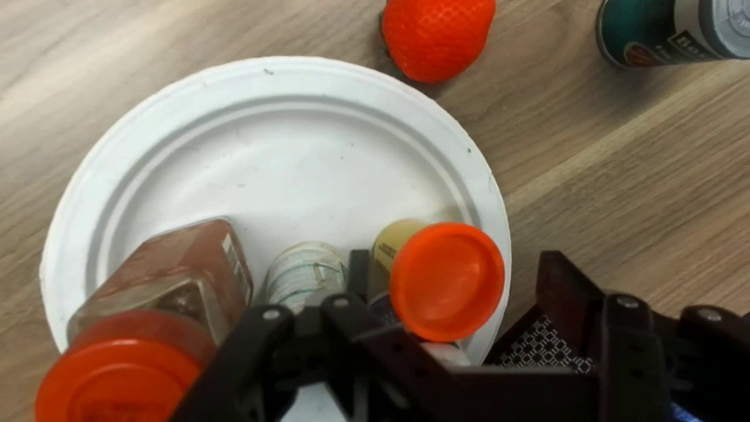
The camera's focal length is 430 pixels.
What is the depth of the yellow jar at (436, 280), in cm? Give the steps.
Physical size ≈ 4.7 cm
Edge pixels: (430, 341), (443, 222)
Size in pixels = √((443 − 430)² + (341 − 222)²) = 120 px
Depth = focal length × physical size / size in pixels = 430 × 4.7 / 120 = 16.8 cm
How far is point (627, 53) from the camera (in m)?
0.214
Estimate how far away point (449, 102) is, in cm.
21.8
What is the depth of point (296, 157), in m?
0.208
